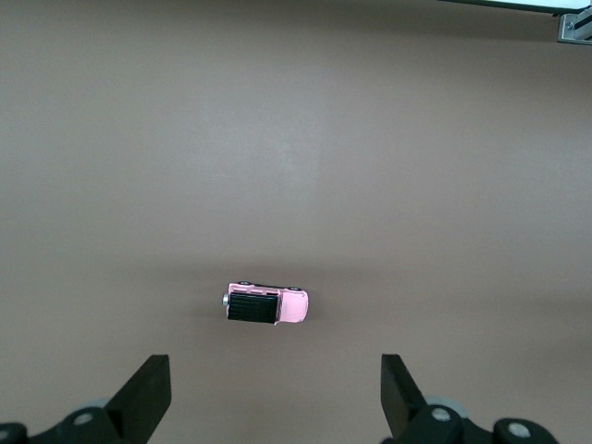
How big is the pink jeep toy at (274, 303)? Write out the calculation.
Real span: about 12.8 cm
Opposite edges: (223, 298), (306, 307)
Span in pixels = sqrt((306 - 223)^2 + (307 - 298)^2) = 83 px
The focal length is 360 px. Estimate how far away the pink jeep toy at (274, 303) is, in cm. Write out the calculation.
Depth = focal length * real span / span in pixels = 360 * 12.8 / 83 = 55.5 cm
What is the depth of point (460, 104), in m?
0.590
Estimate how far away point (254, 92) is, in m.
0.562
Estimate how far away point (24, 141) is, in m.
0.539
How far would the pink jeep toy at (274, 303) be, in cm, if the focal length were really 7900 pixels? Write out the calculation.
Depth = focal length * real span / span in pixels = 7900 * 12.8 / 83 = 1218.3 cm
